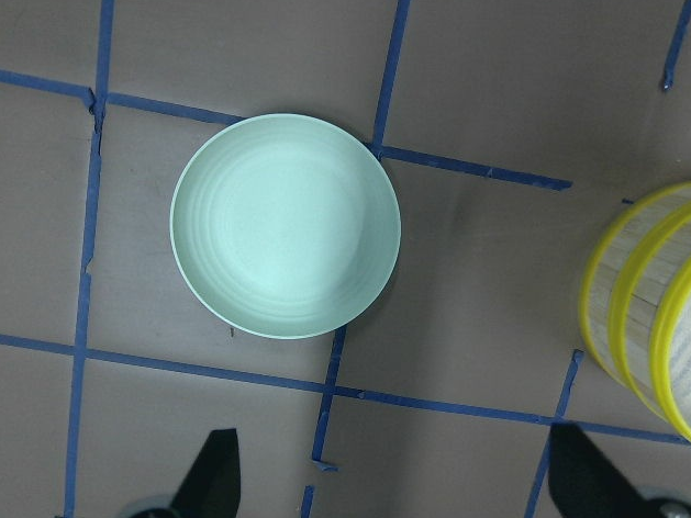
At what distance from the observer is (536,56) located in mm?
431

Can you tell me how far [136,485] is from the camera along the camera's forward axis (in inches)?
21.22

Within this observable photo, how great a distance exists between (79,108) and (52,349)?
227 mm

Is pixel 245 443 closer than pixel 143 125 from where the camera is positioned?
No

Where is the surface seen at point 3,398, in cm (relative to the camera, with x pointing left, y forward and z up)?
(33.4, 50.6, -13.7)

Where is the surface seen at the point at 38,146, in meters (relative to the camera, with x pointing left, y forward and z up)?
(0.262, 0.442, 0.096)

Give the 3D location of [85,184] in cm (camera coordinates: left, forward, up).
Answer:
(22.8, 45.3, 6.5)

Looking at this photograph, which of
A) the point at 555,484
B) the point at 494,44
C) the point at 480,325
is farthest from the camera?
the point at 480,325

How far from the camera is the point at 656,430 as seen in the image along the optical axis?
542mm

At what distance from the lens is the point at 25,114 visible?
43.4cm

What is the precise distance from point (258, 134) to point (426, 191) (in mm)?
156

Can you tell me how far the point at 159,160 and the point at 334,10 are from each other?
195 mm

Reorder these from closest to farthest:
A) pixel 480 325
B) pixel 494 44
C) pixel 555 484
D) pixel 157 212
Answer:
pixel 555 484 < pixel 494 44 < pixel 157 212 < pixel 480 325

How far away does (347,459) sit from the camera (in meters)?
0.534

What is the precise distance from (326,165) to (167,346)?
9.09 inches

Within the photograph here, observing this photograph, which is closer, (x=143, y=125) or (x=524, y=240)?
(x=143, y=125)

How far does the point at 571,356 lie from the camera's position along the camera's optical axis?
51.4 cm

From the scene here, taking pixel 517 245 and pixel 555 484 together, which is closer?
pixel 555 484

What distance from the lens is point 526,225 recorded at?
475 mm

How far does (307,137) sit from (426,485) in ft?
1.257

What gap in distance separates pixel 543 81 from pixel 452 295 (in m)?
0.208

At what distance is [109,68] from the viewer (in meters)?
0.427

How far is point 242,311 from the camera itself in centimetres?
47.1
